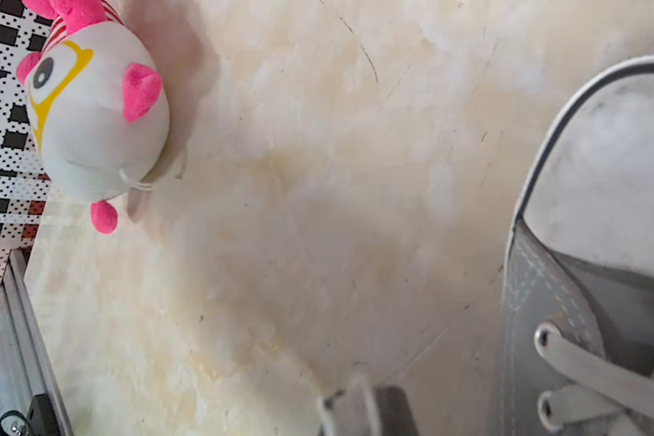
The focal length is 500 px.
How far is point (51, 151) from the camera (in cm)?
32.9
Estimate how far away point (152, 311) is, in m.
0.361
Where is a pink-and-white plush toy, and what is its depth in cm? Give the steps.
Location: (99, 113)
Opposite edges: (28, 113), (159, 76)
Apparent size = √((159 - 28)² + (113 - 76)²) = 136 px
True size ≈ 9.4 cm
Depth = focal length × true size / apparent size = 500 × 9.4 / 136 = 34.6 cm
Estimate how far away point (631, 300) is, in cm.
12.0
